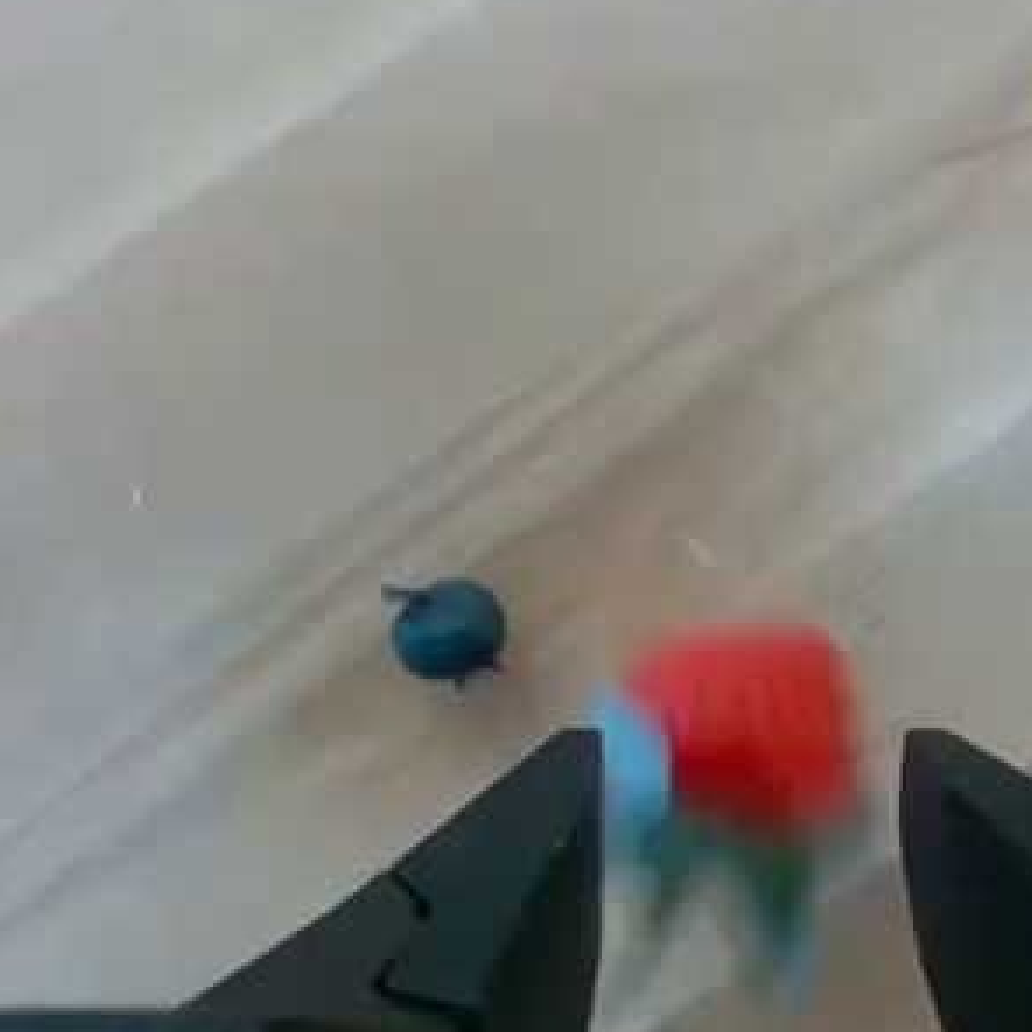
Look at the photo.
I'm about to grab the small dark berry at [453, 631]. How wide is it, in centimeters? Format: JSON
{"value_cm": 1.5}

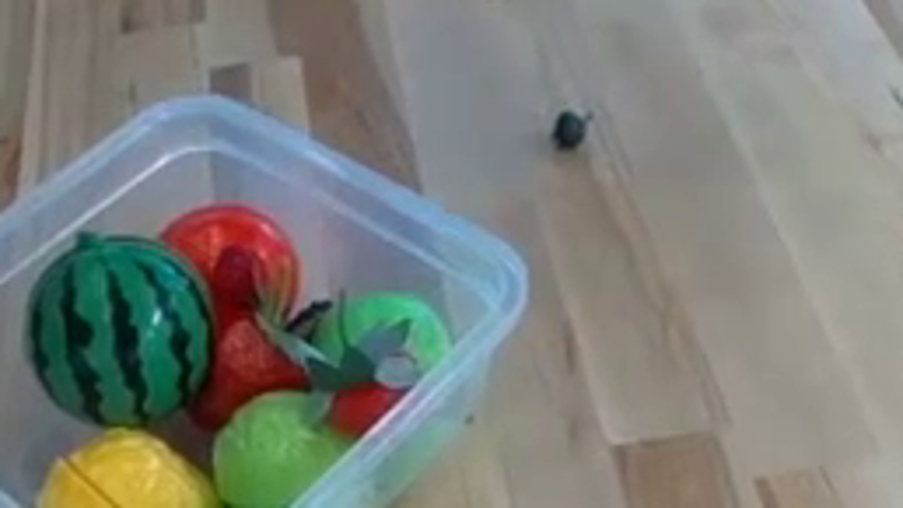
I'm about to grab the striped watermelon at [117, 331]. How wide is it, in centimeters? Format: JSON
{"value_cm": 6.0}

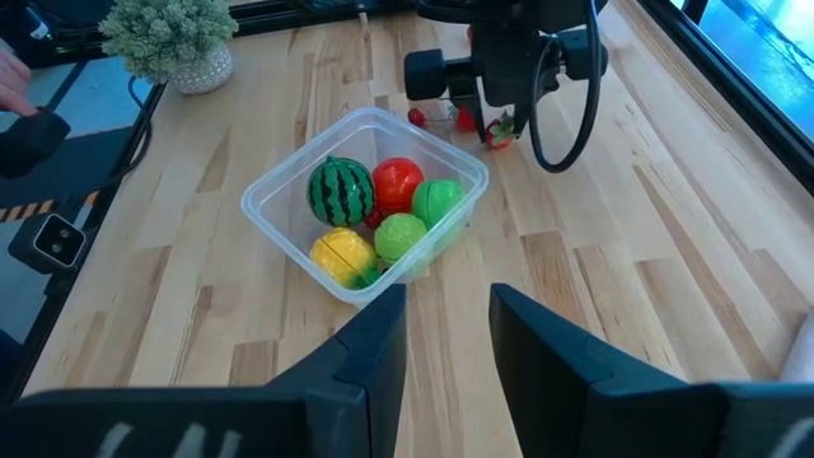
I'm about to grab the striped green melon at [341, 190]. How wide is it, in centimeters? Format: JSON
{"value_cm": 6.0}

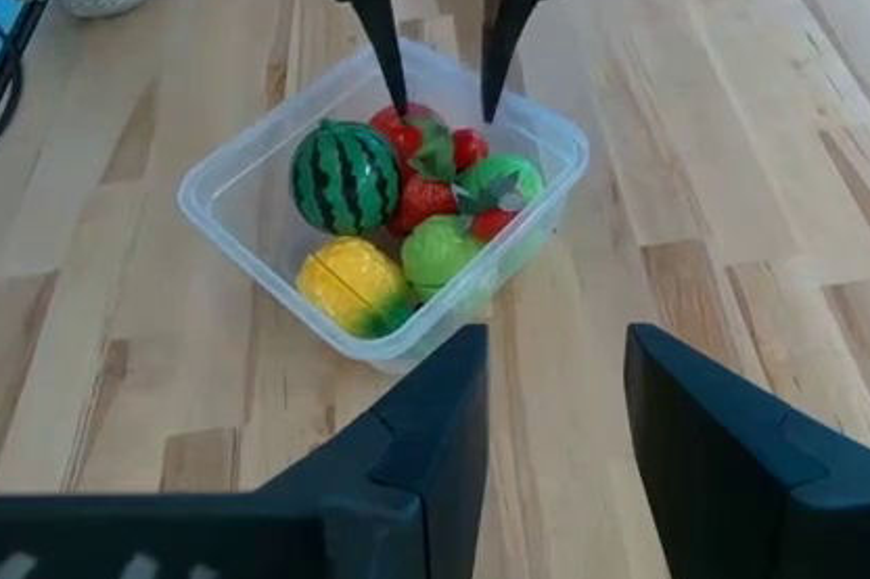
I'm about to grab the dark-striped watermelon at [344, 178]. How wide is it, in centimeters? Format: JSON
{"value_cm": 5.7}

